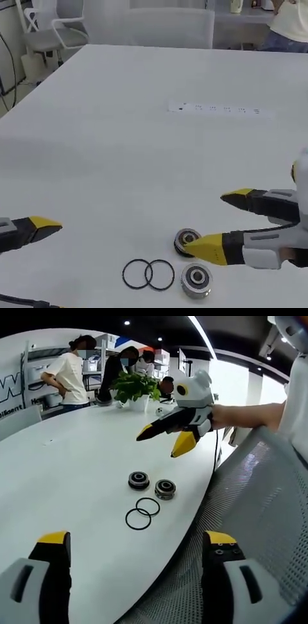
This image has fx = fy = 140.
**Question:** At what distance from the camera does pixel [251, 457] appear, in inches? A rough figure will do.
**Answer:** The range from the camera to pixel [251, 457] is 10 inches.

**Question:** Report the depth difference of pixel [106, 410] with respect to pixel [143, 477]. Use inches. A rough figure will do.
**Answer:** How much farther pixel [106, 410] is than pixel [143, 477] from the camera: 26 inches.

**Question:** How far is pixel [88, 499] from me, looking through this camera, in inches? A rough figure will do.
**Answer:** The range from the camera to pixel [88, 499] is 9 inches.

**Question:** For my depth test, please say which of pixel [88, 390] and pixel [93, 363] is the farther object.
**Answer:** Between pixel [88, 390] and pixel [93, 363], the greater distance from the camera belongs to pixel [88, 390].

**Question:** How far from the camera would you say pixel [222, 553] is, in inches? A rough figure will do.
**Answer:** The distance from the camera to pixel [222, 553] is 3 inches.

